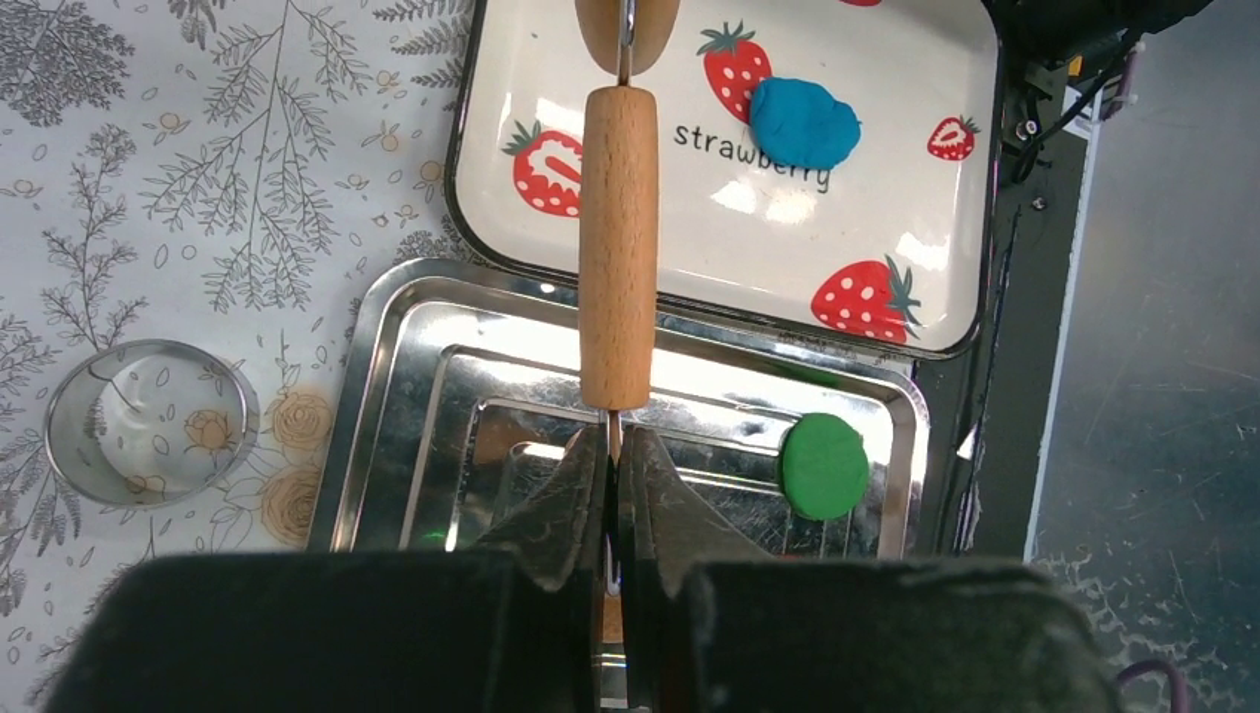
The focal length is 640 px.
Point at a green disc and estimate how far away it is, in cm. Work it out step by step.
Location: (825, 467)
Edges: (824, 413), (824, 519)
Size in pixels = 519 - 413 = 106 px
Physical size ≈ 6.4 cm
Distance from the camera = focal length × physical size / size in pixels = 640 × 6.4 / 106 = 38.6 cm
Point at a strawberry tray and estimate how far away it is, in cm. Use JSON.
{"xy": [841, 253], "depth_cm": 41.1}
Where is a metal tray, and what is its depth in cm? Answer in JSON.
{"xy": [461, 412], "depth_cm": 33.2}
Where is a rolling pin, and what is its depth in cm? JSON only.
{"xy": [609, 260], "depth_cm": 14.0}
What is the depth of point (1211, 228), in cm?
52.9
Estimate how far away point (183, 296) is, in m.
0.295
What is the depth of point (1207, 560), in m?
0.509
